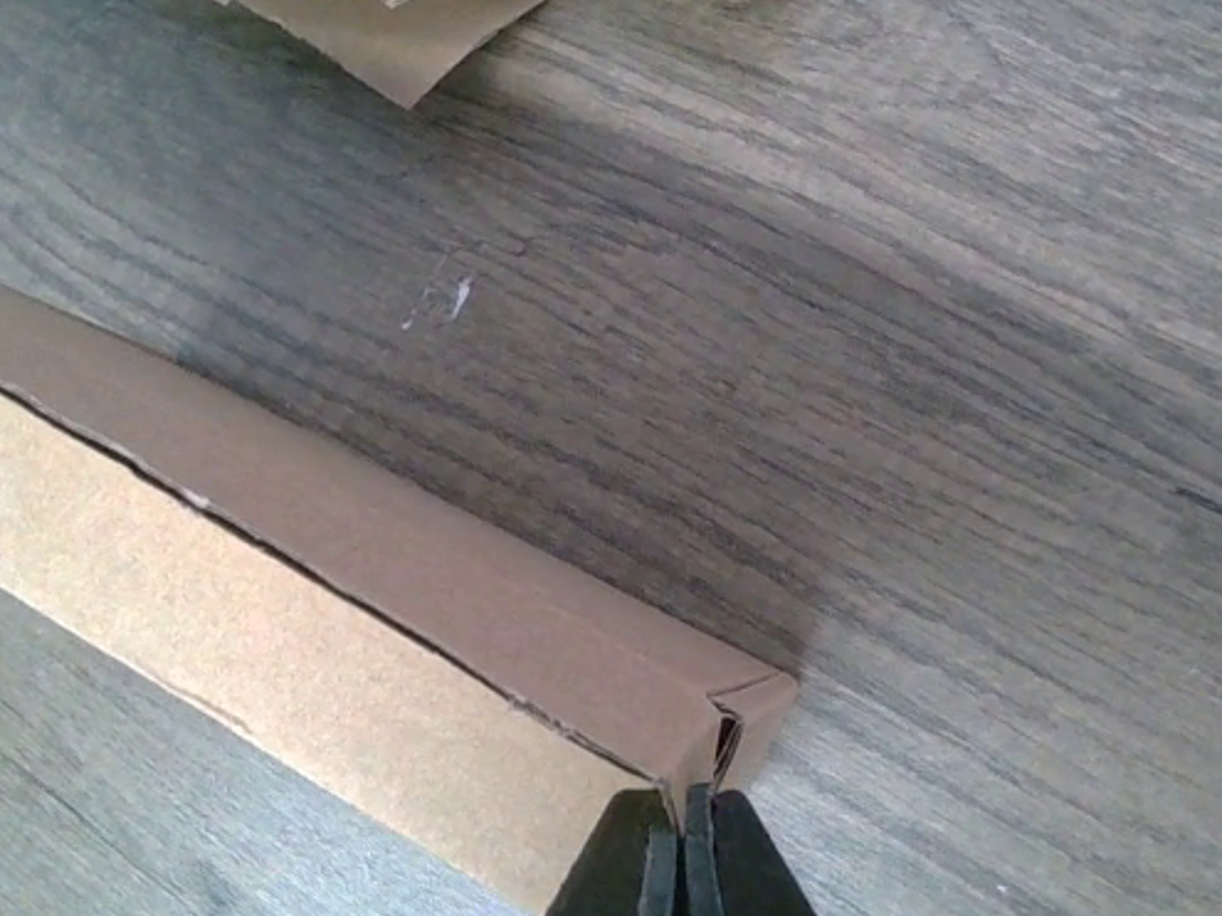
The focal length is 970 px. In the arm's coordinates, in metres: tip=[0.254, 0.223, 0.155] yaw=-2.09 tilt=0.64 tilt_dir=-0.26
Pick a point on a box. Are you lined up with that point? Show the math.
Box: pixel (433, 670)
Going straight down, the gripper lands at: (677, 846)
Error right in the image ≈ -0.029 m
Error up in the image ≈ 0.017 m
Image right, in the arm's axes = (cos(yaw), sin(yaw)) = (cos(-2.09), sin(-2.09)) = (-0.496, -0.868)
Image up, in the arm's axes = (-sin(yaw), cos(yaw)) = (0.868, -0.496)
Move = error right * image right + error up * image up = -0.029 * (-0.496, -0.868) + 0.017 * (0.868, -0.496) = (0.029, 0.017) m
Target = tip + move = (0.254, 0.223) + (0.029, 0.017) = (0.283, 0.240) m
Distance to move = sqrt(0.029^2 + 0.017^2) = 0.034 m
Lined up (within 0.02 m)? 0.034 >= 0.02, so no
